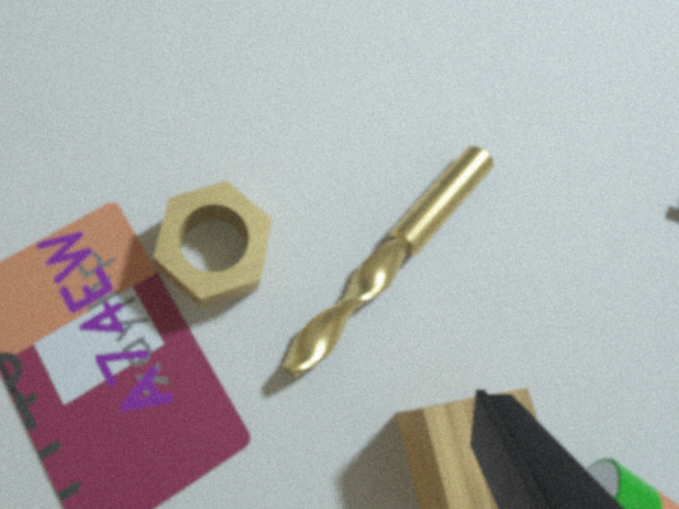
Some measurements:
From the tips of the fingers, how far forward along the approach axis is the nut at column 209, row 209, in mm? 92
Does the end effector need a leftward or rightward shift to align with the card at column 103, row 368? left
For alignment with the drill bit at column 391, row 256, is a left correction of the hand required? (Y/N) N
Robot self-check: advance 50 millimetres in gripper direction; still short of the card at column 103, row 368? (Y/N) Y
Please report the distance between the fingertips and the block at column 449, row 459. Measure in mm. 81
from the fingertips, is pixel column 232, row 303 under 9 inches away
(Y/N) Y
